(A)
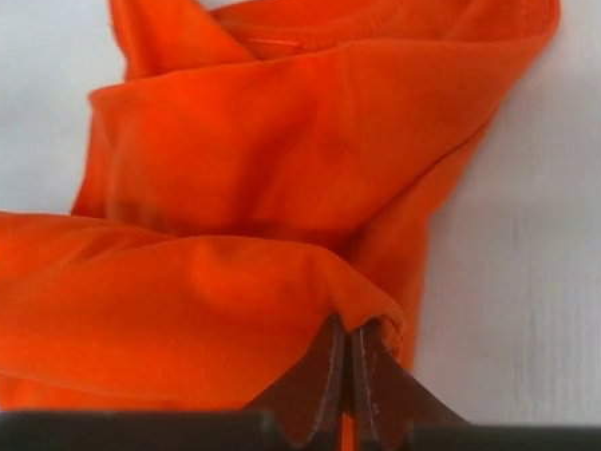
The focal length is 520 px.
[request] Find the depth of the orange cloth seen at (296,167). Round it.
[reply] It's about 21 cm away.
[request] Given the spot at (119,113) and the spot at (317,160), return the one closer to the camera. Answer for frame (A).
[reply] Closer: the spot at (317,160)
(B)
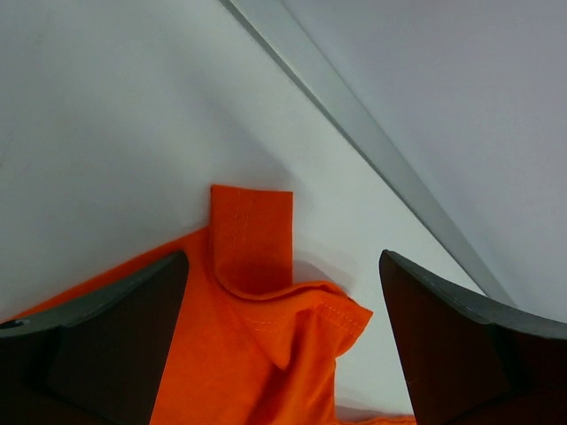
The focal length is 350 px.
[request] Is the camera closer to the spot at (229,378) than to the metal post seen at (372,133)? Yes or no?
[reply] yes
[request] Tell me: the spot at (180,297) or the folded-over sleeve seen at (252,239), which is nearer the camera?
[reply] That would be the spot at (180,297).
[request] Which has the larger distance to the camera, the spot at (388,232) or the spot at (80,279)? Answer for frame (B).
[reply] The spot at (388,232).
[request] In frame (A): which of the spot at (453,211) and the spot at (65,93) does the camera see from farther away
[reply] The spot at (65,93) is the more distant one.
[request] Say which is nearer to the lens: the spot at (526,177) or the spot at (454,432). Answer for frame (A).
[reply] The spot at (454,432) is nearer.
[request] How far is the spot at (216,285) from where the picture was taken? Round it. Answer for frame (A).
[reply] Maybe 17 cm.
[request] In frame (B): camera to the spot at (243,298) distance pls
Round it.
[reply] Approximately 17 cm.
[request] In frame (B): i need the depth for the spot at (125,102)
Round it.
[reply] It's roughly 14 cm from the lens.
